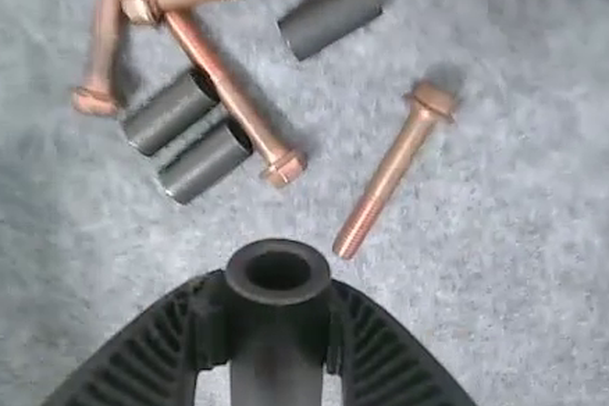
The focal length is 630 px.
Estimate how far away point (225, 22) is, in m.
0.234
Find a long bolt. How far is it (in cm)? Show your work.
Location: (430, 103)
Opposite edges: (369, 232), (439, 88)
Size in pixels = √((439 − 369)² + (232 − 88)²) = 160 px
Real size ≈ 6.3 cm
Depth = focal length × real size / size in pixels = 630 × 6.3 / 160 = 24.8 cm
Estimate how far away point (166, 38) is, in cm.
23.7
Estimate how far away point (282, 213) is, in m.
0.252
